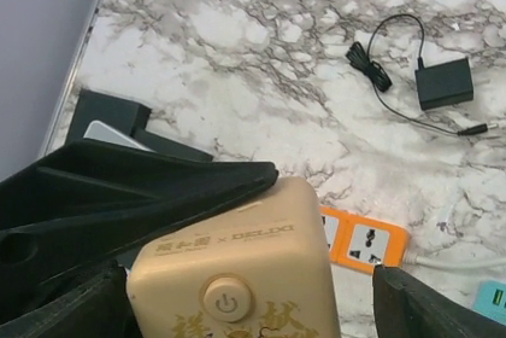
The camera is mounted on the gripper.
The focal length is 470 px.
Input: Which way in the image would the black adapter need to slide to cover the beige cube socket, right or left?
Output: left
Input: If a reach ended at the beige cube socket instead of the black adapter, which way must the arm go to fix it, right or left?
Output: right
